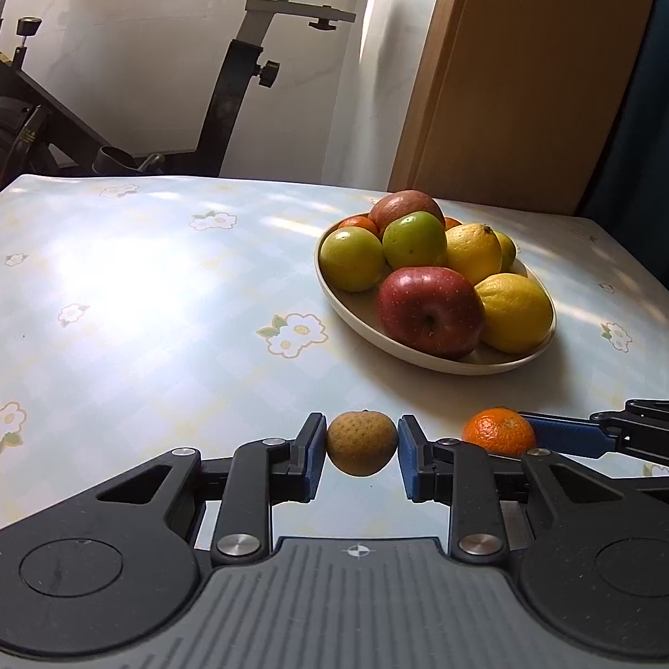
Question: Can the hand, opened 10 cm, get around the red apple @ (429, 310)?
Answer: yes

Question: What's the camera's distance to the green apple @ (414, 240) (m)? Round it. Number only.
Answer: 0.27

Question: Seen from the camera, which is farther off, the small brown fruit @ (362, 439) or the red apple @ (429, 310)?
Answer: red apple

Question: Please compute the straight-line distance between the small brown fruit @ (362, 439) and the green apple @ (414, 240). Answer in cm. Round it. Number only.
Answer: 16

